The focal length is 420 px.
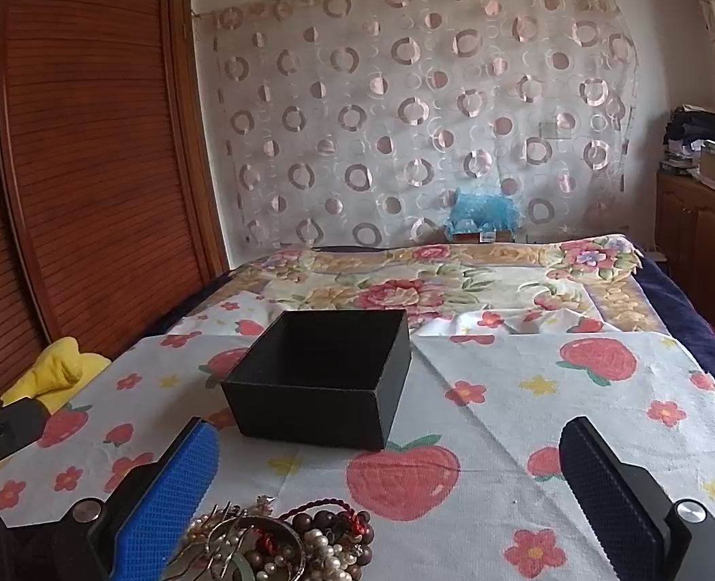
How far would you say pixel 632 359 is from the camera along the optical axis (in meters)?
0.335

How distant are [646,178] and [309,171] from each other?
71.49 inches

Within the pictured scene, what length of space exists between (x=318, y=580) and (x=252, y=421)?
0.154 meters

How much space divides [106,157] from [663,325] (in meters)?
1.542

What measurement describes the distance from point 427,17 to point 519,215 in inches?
44.50

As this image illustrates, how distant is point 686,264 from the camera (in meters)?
1.516

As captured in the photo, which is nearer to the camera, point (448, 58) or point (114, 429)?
point (114, 429)

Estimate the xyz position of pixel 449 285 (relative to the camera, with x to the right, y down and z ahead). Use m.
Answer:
(0.278, -0.016, 1.253)

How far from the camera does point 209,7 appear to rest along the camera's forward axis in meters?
1.967

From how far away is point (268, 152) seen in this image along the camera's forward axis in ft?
7.306

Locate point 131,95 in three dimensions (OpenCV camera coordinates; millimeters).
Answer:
(-707, -604, 1065)

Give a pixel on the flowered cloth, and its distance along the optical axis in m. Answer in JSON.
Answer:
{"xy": [529, 440], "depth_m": 0.278}

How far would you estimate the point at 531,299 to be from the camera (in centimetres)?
108.1

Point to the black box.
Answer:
(324, 378)

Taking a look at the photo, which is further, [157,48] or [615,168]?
[615,168]

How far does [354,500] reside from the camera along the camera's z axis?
0.256 m

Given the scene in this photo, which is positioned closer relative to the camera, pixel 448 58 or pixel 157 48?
pixel 157 48

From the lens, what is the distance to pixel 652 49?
1494 mm

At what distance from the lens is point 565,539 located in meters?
0.192
